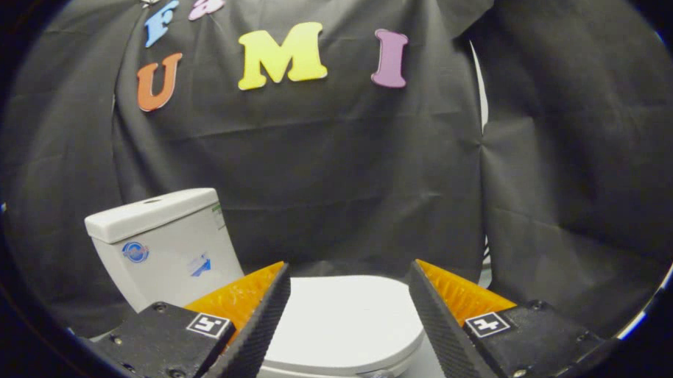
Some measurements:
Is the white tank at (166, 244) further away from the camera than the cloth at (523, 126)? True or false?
False.

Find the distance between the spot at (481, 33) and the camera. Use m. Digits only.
0.51

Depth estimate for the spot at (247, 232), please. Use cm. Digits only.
113

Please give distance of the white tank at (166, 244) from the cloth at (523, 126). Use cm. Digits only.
100

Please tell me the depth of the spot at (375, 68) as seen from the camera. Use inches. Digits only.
33

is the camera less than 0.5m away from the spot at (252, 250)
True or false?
False.

